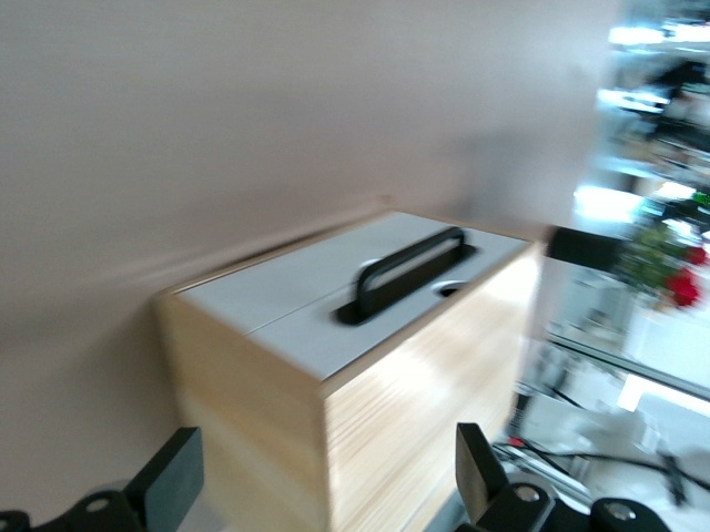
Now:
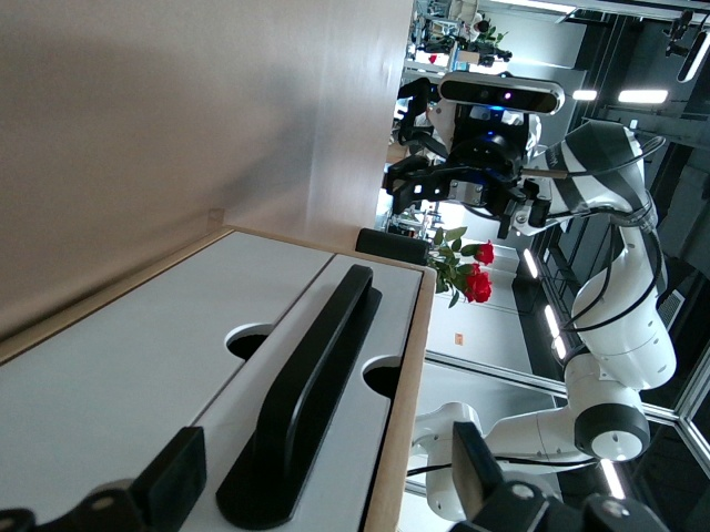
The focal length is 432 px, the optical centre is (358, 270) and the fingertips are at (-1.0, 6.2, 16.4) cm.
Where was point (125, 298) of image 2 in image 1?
[317, 243]
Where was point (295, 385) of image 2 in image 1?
[372, 269]
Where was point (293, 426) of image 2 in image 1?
[368, 286]
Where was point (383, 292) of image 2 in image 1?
[478, 249]
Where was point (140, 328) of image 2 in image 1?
[319, 256]
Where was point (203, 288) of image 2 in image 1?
[360, 241]
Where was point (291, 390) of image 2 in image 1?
[369, 271]
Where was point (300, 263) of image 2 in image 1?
[426, 229]
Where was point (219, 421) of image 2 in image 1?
[343, 293]
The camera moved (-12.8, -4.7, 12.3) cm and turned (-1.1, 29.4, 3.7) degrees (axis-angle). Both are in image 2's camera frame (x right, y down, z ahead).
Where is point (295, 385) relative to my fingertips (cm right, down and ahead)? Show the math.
Same point in image 1: (372, 269)
Lens distortion: small
Without the rotation = (372, 269) rotated by (1.1, -29.4, -3.7) degrees = (132, 267)
Disparity in x = 132 - 295 = -163 px
Pixels from centre = 132 - 358 = -226 px
Depth = (focal length * move right - pixels from centre * move ahead) / disparity = (432 * (-12.8) - (-226) * 12.3) / (-163) = (-5529.6 - (-2779.8)) / (-163) = -2749.8 / (-163) = 16.9 cm
Right of the camera = (x - centre x) * depth / focal length = (295 - 358) * 16.9 / 432 = -2.5 cm
Down from the camera = (y - centre y) * depth / focal length = (385 - 270) * 16.9 / 432 = 4.5 cm
Offset = (right, down, depth) - fingertips = (-2.5, 4.5, 16.9) - (-1.0, 6.2, 16.4) = (-1.5, -1.7, 0.5) cm
Between the fingers? maybe
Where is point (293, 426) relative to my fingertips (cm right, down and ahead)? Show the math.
Same point in image 1: (368, 286)
Lens distortion: small
Without the rotation = (368, 286) rotated by (1.1, -29.4, -3.7) degrees = (129, 286)
Disparity in x = 129 - 293 = -164 px
Pixels from centre = 129 - 358 = -229 px
Depth = (focal length * move right - pixels from centre * move ahead) / disparity = (432 * (-12.8) - (-229) * 12.3) / (-164) = (-5529.6 - (-2816.7)) / (-164) = -2712.9 / (-164) = 16.5 cm
Right of the camera = (x - centre x) * depth / focal length = (293 - 358) * 16.5 / 432 = -2.5 cm
Down from the camera = (y - centre y) * depth / focal length = (426 - 270) * 16.5 / 432 = 6.0 cm
Offset = (right, down, depth) - fingertips = (-2.5, 6.0, 16.5) - (-1.0, 6.2, 16.4) = (-1.5, -0.2, 0.1) cm
Between the fingers? yes
